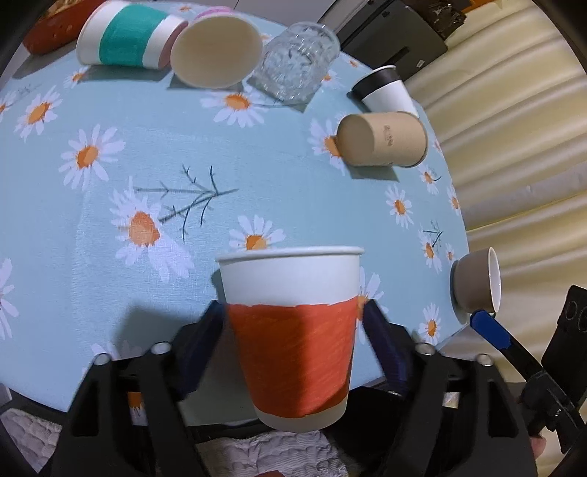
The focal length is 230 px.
Question: please estimate depth for the orange-banded paper cup
Measure in centimetres.
Answer: 8

Question: Compute the norm of the vector from the point at (206, 167) to the point at (279, 311). Measure in centimetres.
Answer: 11

Question: So which is further, the point at (250, 153) or the black-and-white cup?
Answer: black-and-white cup

Question: Can you see the kraft cup?
Answer: Yes

